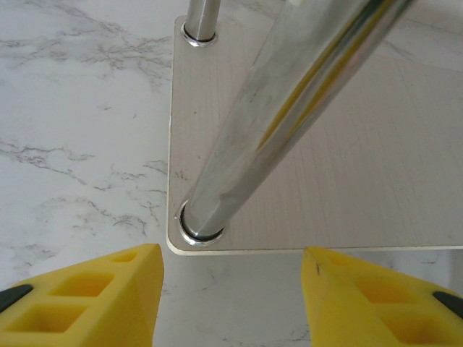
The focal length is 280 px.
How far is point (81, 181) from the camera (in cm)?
22.5
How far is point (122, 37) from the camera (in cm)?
29.7
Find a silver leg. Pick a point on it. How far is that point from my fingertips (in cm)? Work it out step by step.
Where the fingertips would meet: at (233, 260), depth ≈ 9.5 cm
Silver leg: at (198, 29), depth ≈ 22.4 cm
Ahead = object depth − fingertip depth = 22.4 − 9.5 = 12.9 cm
Right of the fingertips ≈ -2.6 cm
Down from the fingertips ≈ -14.4 cm
Distance = √(ahead² + right² + down²) = √(12.9² + (-2.6)² + (-14.4)²) = 19.5 cm
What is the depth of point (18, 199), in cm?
20.7
